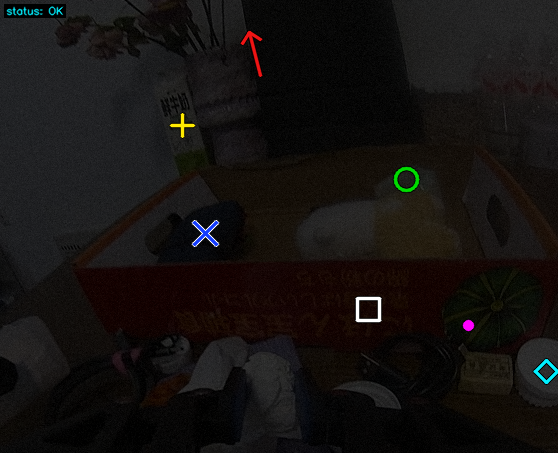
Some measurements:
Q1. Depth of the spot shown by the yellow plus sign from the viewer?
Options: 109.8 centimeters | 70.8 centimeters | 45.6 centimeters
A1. 70.8 centimeters

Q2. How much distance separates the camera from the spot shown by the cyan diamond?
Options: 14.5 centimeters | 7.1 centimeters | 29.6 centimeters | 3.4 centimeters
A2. 14.5 centimeters

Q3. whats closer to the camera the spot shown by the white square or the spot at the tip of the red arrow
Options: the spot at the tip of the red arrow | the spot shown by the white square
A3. the spot shown by the white square

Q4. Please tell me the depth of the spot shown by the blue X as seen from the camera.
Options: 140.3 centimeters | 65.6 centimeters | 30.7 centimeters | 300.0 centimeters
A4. 30.7 centimeters

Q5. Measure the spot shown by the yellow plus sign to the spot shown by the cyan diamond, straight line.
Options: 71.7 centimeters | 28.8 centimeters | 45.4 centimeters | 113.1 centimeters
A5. 71.7 centimeters

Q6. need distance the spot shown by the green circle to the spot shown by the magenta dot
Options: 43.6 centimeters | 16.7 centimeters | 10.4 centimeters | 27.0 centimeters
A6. 16.7 centimeters

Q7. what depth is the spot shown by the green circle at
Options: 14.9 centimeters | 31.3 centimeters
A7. 31.3 centimeters

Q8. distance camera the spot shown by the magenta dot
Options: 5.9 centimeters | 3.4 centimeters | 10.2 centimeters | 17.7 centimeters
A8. 17.7 centimeters

